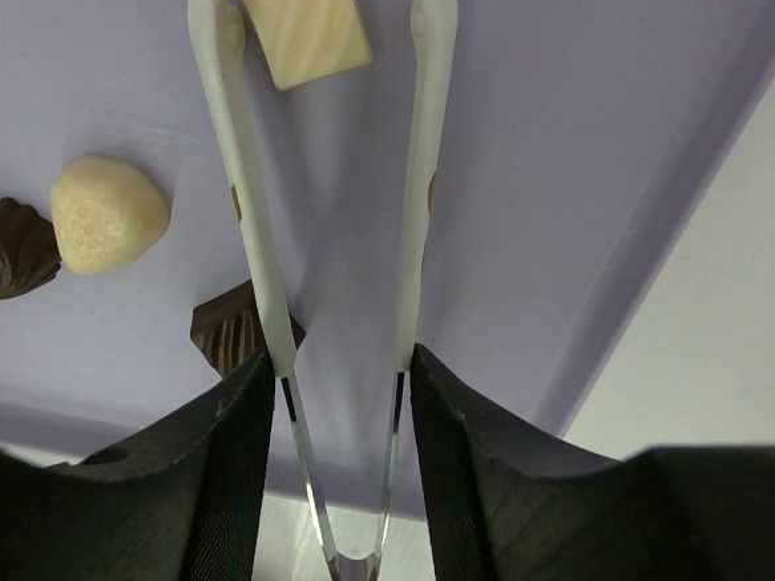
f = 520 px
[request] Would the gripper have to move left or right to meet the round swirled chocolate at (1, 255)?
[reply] Left.
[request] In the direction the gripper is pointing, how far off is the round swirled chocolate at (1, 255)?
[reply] 0.7 inches.
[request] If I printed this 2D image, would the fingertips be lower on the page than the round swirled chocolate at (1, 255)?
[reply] Yes.
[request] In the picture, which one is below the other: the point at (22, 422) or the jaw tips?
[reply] The point at (22, 422).
